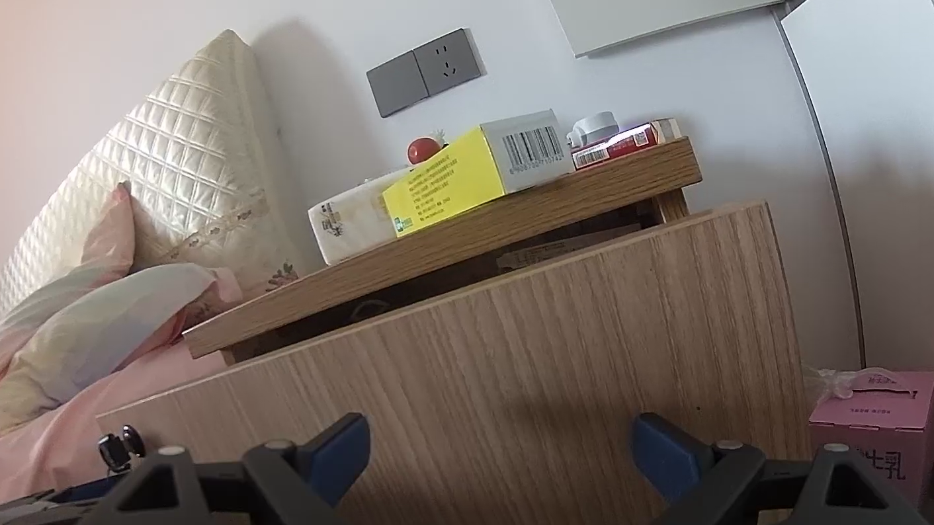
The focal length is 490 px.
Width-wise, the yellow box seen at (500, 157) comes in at 4cm.
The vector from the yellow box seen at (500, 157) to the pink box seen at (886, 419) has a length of 49cm.
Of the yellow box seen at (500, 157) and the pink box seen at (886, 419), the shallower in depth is the yellow box.
